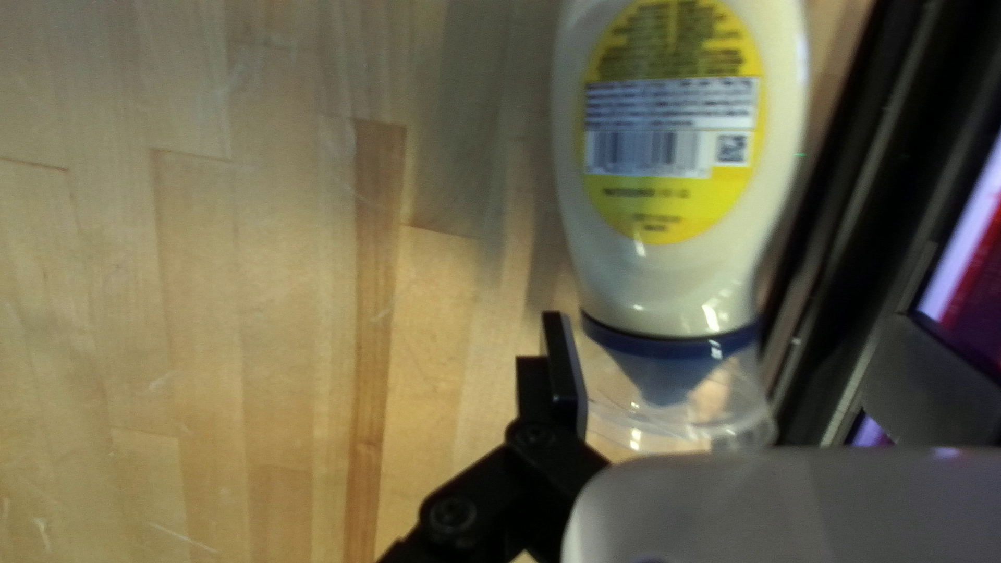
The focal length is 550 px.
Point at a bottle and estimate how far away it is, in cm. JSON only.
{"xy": [683, 85], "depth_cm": 12.5}
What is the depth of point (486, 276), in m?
0.191
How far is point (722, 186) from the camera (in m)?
0.131
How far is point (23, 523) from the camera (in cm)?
24.9
